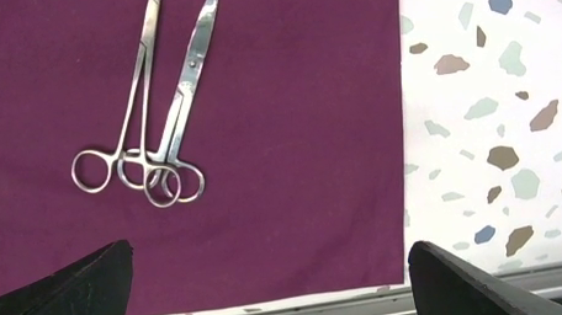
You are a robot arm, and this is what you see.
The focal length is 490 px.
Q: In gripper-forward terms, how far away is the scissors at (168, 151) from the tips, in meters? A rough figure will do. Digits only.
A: 0.13
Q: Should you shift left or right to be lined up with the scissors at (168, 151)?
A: left
